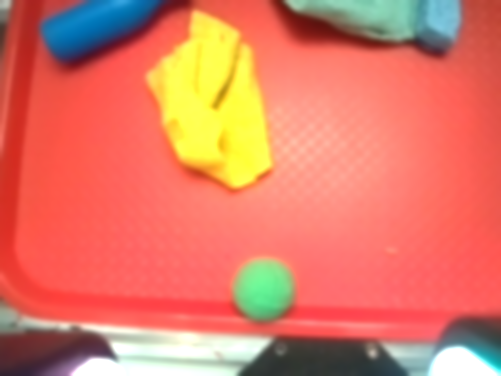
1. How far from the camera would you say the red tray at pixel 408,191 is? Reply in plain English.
Somewhere near 28.5 centimeters.
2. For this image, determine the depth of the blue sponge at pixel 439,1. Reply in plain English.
Maybe 28.4 centimeters.
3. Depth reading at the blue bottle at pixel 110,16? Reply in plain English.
Roughly 29.9 centimeters.
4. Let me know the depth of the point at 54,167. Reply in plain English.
Around 30.3 centimeters.
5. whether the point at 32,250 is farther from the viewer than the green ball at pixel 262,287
yes
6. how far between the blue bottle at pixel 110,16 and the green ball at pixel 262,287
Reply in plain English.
About 22.0 centimeters, straight-line.
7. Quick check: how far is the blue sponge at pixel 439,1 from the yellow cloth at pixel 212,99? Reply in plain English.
They're about 17.4 centimeters apart.
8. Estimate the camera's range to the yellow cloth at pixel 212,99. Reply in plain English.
The camera is 28.3 centimeters from the yellow cloth at pixel 212,99.
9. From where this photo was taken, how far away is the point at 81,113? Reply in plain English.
30.8 centimeters.
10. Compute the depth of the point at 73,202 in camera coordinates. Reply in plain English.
29.8 centimeters, roughly.
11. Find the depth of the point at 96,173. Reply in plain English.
It's roughly 30.1 centimeters from the lens.
